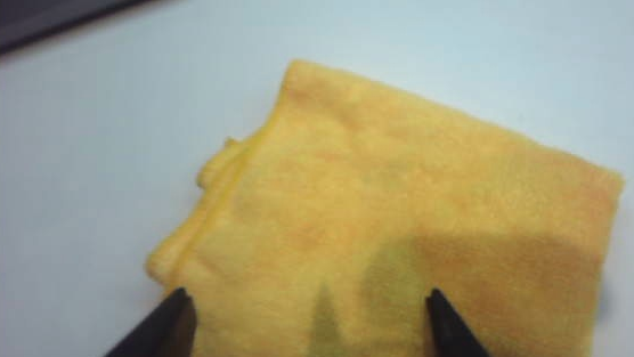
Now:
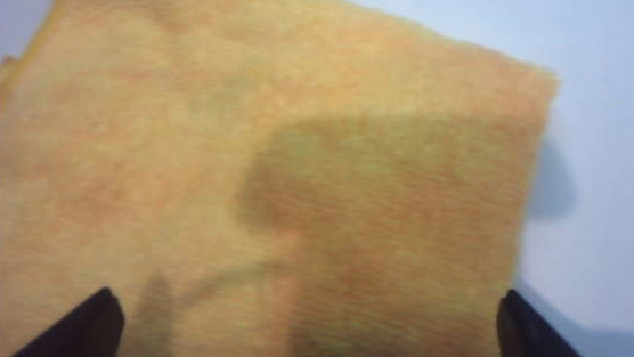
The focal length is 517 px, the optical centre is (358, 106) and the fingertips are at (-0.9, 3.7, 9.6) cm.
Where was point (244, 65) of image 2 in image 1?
[401, 155]
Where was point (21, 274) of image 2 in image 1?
[257, 281]
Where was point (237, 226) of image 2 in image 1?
[402, 260]
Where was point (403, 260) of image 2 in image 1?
[516, 294]
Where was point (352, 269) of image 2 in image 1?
[482, 296]
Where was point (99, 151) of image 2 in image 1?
[308, 204]
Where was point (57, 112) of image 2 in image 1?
[280, 177]
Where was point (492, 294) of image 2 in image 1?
[579, 323]
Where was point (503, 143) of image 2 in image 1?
[586, 219]
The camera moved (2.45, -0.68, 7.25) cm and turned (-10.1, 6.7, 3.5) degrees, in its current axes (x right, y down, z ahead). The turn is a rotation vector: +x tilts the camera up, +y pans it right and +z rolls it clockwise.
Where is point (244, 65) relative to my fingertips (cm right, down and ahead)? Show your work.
Match in image 1: (401, 155)
Lens distortion: small
Corrected for the turn = (401, 155) rotated by (10.1, -6.7, -3.5) degrees = (340, 63)
Shift in x = 340 − 244 = 96 px
Pixels from centre = 340 − 358 = -18 px
Depth = (focal length × move right − pixels from centre × move ahead) ÷ shift = (517 × 2.45 − (-18) × 7.25) ÷ 96 = (1266.65 − (-130.5)) ÷ 96 = 1397.15 ÷ 96 = 14.6 cm
Right of the camera = (x − centre x) × depth ÷ focal length = (244 − 358) × 14.6 ÷ 517 = -3.2 cm
Down from the camera = (y − centre y) × depth ÷ focal length = (65 − 106) × 14.6 ÷ 517 = -1.2 cm
Offset = (right, down, depth) − fingertips = (-3.2, -1.2, 14.6) − (-0.9, 3.7, 9.6) = (-2.3, -4.9, 5.0) cm
Between the fingers? no
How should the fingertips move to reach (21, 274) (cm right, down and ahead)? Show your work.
Match in image 1: (257, 281)
Lens distortion: small
Corrected for the turn = (257, 281) rotated by (10.1, -6.7, -3.5) degrees = (206, 195)
Shift in x = 206 − 21 = 185 px
Pixels from centre = 206 − 358 = -152 px
Depth = (focal length × move right − pixels from centre × move ahead) ÷ shift = (517 × 2.45 − (-152) × 7.25) ÷ 185 = (1266.65 − (-1102)) ÷ 185 = 2368.65 ÷ 185 = 12.8 cm
Right of the camera = (x − centre x) × depth ÷ focal length = (21 − 358) × 12.8 ÷ 517 = -8.3 cm
Down from the camera = (y − centre y) × depth ÷ focal length = (274 − 106) × 12.8 ÷ 517 = 4.2 cm
Offset = (right, down, depth) − fingertips = (-8.3, 4.2, 12.8) − (-0.9, 3.7, 9.6) = (-7.4, 0.5, 3.2) cm
Between the fingers? no
